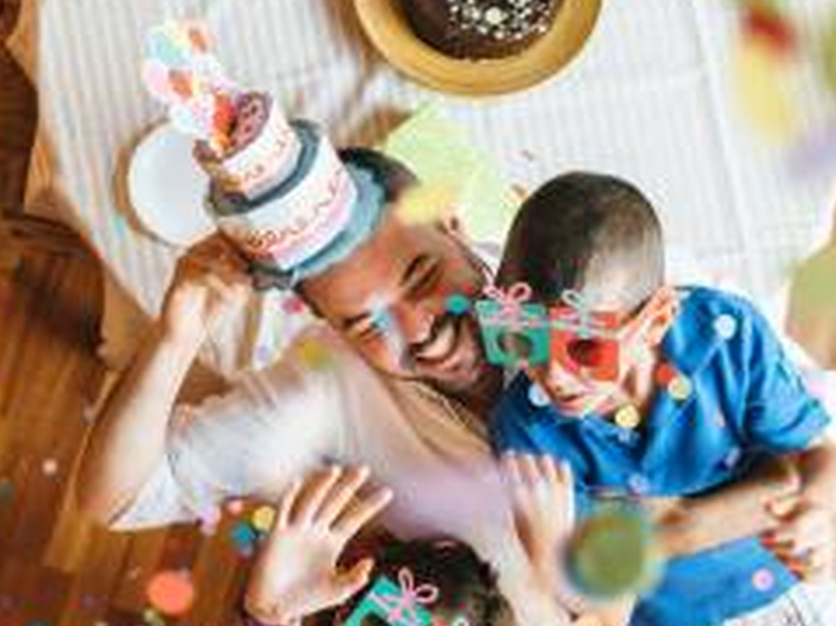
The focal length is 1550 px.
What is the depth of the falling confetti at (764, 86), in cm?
202.0
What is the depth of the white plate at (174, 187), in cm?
195.9
